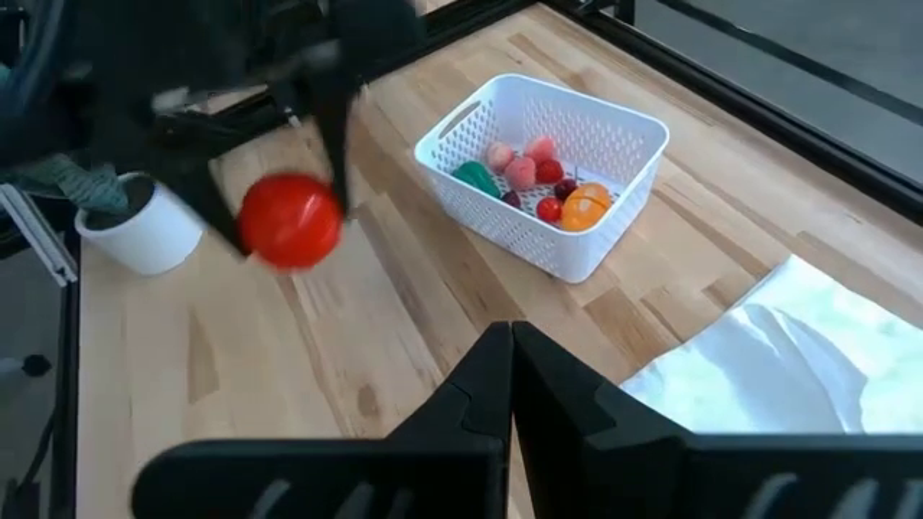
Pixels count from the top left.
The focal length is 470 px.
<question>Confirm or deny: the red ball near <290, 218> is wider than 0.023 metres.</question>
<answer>Yes</answer>
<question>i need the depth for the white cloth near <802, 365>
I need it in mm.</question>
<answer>316 millimetres</answer>
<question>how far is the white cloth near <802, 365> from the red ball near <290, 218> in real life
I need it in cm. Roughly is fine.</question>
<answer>34 centimetres</answer>
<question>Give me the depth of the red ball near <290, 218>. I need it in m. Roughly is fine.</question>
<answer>0.23 metres</answer>
